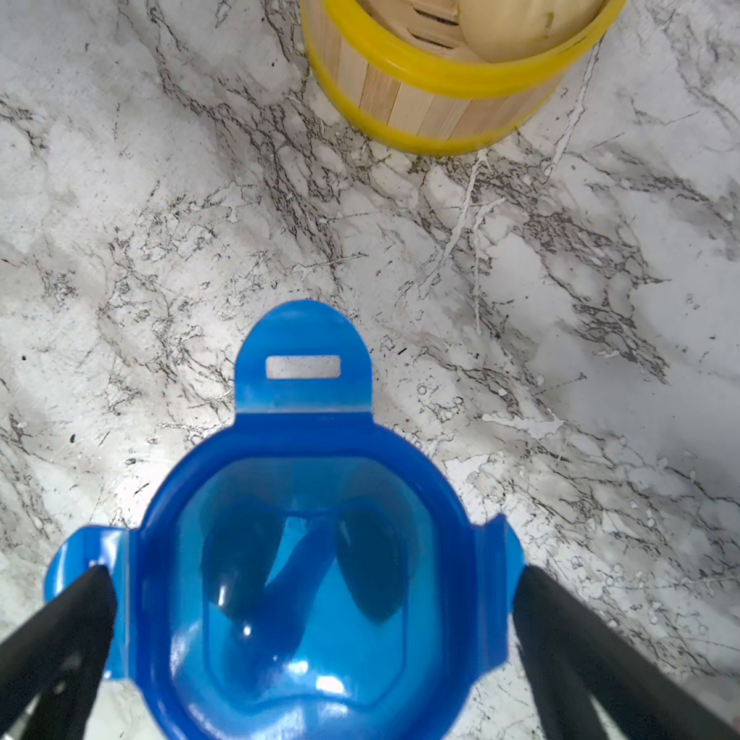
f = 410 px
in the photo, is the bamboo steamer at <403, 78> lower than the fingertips no
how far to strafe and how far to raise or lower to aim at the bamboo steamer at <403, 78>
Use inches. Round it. 2 in right, 4 in up
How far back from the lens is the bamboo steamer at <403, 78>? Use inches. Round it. 8 in
